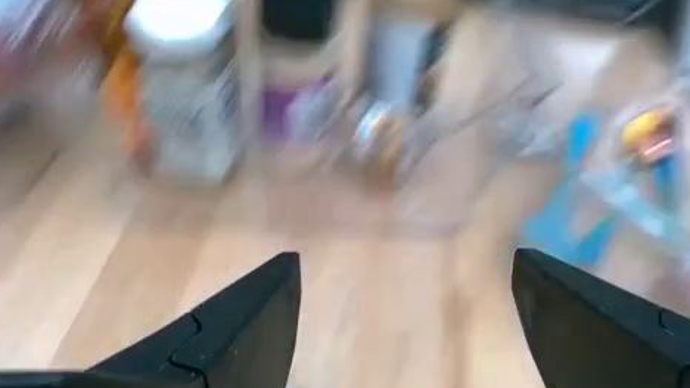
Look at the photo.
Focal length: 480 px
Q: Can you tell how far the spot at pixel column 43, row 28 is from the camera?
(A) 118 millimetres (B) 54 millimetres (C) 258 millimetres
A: (C)
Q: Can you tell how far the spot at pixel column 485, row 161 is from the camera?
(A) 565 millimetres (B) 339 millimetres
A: (B)
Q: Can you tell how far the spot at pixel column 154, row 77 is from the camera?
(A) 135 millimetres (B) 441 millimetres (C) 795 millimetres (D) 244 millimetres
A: (D)
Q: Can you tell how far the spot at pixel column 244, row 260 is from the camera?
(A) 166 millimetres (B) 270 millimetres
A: (B)
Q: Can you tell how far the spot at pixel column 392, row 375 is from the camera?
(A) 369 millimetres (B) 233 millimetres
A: (B)
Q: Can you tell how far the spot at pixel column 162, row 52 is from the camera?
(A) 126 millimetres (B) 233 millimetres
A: (B)
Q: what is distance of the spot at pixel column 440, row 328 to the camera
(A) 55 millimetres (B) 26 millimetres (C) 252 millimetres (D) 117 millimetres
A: (C)
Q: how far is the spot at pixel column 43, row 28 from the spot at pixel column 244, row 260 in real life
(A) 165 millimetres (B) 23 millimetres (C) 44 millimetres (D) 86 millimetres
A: (A)
